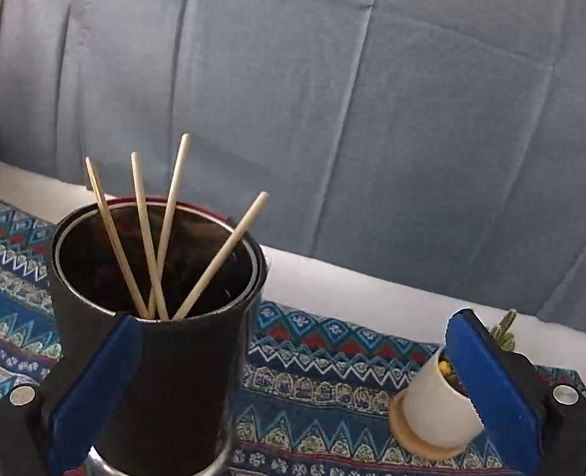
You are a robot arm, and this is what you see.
1. What's the camera's distance to point <532, 323> in cm? No need to be exact. Just the number.
46
2. how far away is point <570, 160> from point <456, 7>
Give it in cm. No need to be exact. Just the number.
22
3. In this image, is point <174, 112> over 100 cm away from the camera?
no
4. Between point <174, 112> and point <532, 323>, what's the distance in cm? No need to be exact. Just the number.
56
5. Depth to point <209, 58>, please. Give it in cm. No need to be exact. Just the number.
39
6. What's the camera depth reading for point <533, 397> in cm? No need to be exact. Just the number.
7
